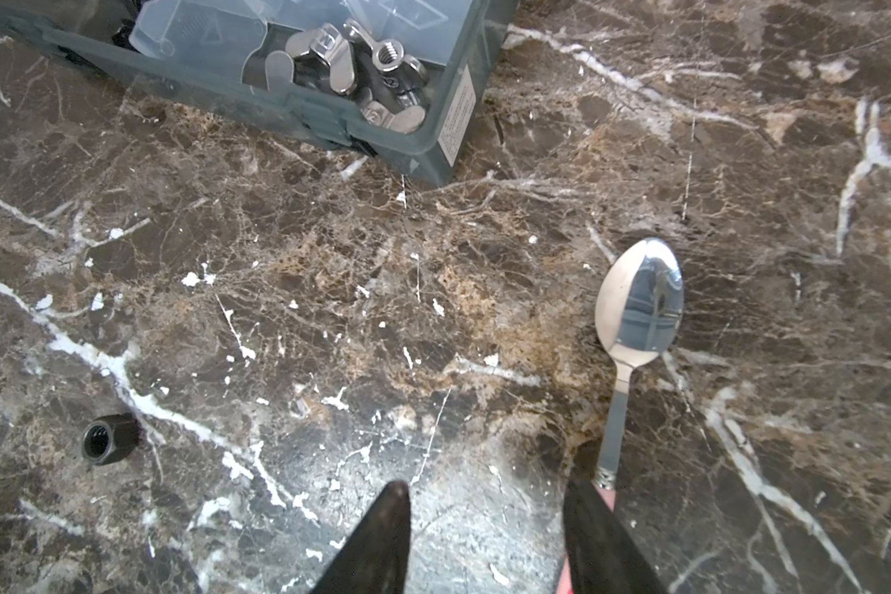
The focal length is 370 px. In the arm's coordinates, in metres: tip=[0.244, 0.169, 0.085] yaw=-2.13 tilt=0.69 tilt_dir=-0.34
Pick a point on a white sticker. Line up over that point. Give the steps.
White sticker: at (464, 111)
Spot straight below the gripper: (514, 440)
Gap right in the picture ≈ -0.018 m
Gap up in the picture ≈ 0.141 m
Picture right, in the arm's axes = (cos(yaw), sin(yaw)) = (cos(-2.13), sin(-2.13)) = (-0.531, -0.848)
Picture up, in the arm's axes = (-sin(yaw), cos(yaw)) = (0.848, -0.531)
Move = gap right · picture right + gap up · picture up = -0.018 · (-0.531, -0.848) + 0.141 · (0.848, -0.531) = (0.129, -0.060) m
New position = tip + move = (0.244, 0.169) + (0.129, -0.060) = (0.373, 0.109) m
Distance to move = √(0.129² + (-0.060)²) = 0.142 m
Lined up before moving (within 0.02 m)? 0.142 ≥ 0.02, so no
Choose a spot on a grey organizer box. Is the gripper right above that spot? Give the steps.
Grey organizer box: at (51, 4)
Spot straight below the gripper: (514, 440)
Gap right in the picture ≈ -0.327 m
Gap up in the picture ≈ 0.271 m
Picture right, in the arm's axes = (cos(yaw), sin(yaw)) = (cos(-2.13), sin(-2.13)) = (-0.531, -0.848)
Picture up, in the arm's axes = (-sin(yaw), cos(yaw)) = (0.848, -0.531)
Move = gap right · picture right + gap up · picture up = -0.327 · (-0.531, -0.848) + 0.271 · (0.848, -0.531) = (0.403, 0.133) m
New position = tip + move = (0.244, 0.169) + (0.403, 0.133) = (0.647, 0.302) m
Distance to move = √(0.403² + 0.133²) = 0.424 m
Lined up (within 0.02 m)? 0.424 ≥ 0.02, so no
